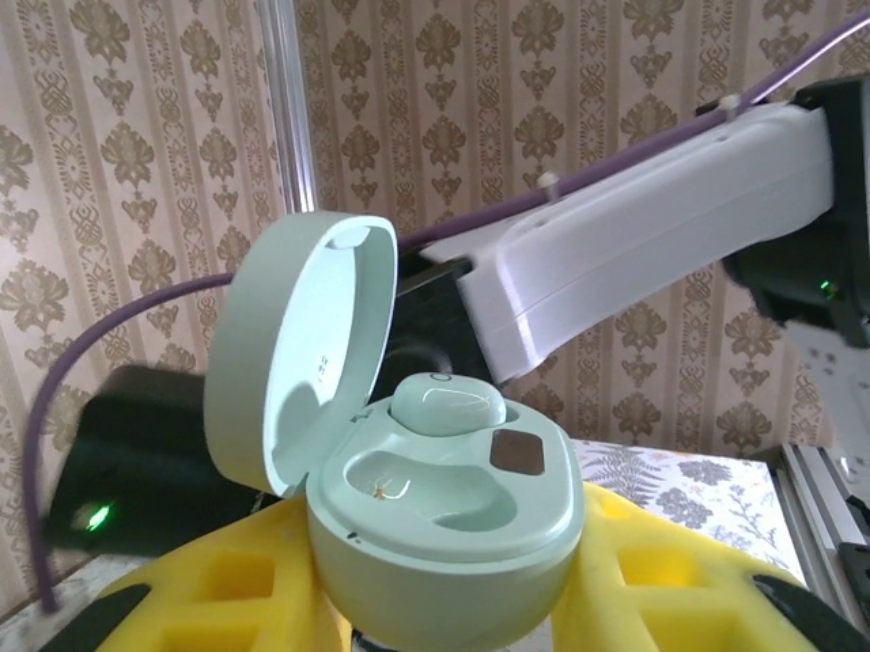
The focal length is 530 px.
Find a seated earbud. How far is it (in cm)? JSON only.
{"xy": [449, 405], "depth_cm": 9.2}
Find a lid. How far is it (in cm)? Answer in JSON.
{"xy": [292, 367], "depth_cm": 8.5}
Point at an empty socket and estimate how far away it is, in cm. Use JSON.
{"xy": [388, 481], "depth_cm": 7.6}
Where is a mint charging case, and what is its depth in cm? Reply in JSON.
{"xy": [449, 544], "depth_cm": 5.9}
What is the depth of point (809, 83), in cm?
60.1
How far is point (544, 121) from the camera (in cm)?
71.8
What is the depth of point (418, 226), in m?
0.831
